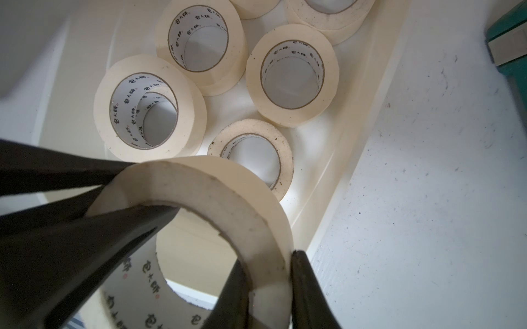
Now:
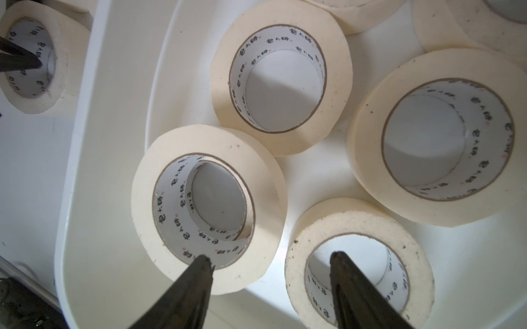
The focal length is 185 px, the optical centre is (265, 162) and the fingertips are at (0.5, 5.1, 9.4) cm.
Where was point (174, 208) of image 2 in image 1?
[126, 120]
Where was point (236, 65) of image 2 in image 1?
[174, 30]
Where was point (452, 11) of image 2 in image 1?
[291, 4]
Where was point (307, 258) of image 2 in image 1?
[220, 153]
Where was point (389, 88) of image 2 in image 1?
[263, 45]
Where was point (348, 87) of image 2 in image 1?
[241, 43]
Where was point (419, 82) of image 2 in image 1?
[278, 41]
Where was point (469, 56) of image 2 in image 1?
[300, 28]
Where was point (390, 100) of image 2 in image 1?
[264, 51]
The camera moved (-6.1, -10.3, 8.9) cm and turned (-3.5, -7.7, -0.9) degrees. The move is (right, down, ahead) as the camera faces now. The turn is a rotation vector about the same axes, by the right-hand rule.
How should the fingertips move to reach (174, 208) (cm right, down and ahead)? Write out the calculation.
Same point in image 1: (126, 120)
Lens distortion: small
Without the rotation = (126, 120) rotated by (3.5, 7.7, 0.9) degrees = (160, 110)
Shift in y = 110 − 208 = -98 px
Pixels from centre = 110 − 162 = -52 px
Depth = (focal length × move down − pixels from centre × move ahead) / shift = (185 × (-10.3) − (-52) × 8.9) / (-98) = (-1905.5 − (-462.8)) / (-98) = -1442.7 / (-98) = 14.7 cm
Right of the camera ≈ -7.3 cm
Down from the camera ≈ 3.4 cm
From the fingertips = (right, down, depth) − fingertips = (-7.3, 3.4, 14.7) − (0.5, 5.1, 9.4) = (-7.8, -1.7, 5.3) cm
Between the fingers? no
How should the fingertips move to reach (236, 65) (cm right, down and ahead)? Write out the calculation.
Same point in image 1: (174, 30)
Lens distortion: small, but non-square pixels can throw off triangulation
Depth ≈ 16.1 cm
Right of the camera ≈ -2.5 cm
Down from the camera ≈ -7.8 cm
From the fingertips = (right, down, depth) − fingertips = (-2.5, -7.8, 16.1) − (0.5, 5.1, 9.4) = (-3.0, -12.9, 6.7) cm
Between the fingers? no
